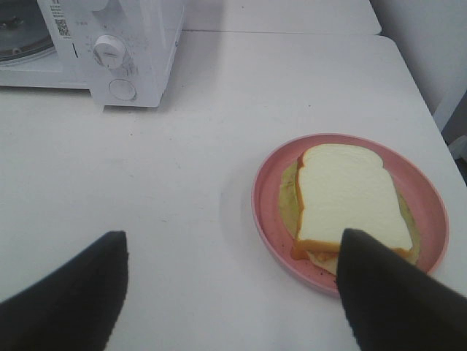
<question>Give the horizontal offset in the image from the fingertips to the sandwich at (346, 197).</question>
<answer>Right 12.1 cm.</answer>
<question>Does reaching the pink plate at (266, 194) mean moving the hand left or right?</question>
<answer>Right.</answer>
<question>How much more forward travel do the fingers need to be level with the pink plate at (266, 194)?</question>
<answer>Approximately 28.2 cm.</answer>
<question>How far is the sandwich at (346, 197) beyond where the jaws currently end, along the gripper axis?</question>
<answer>Approximately 23.4 cm.</answer>
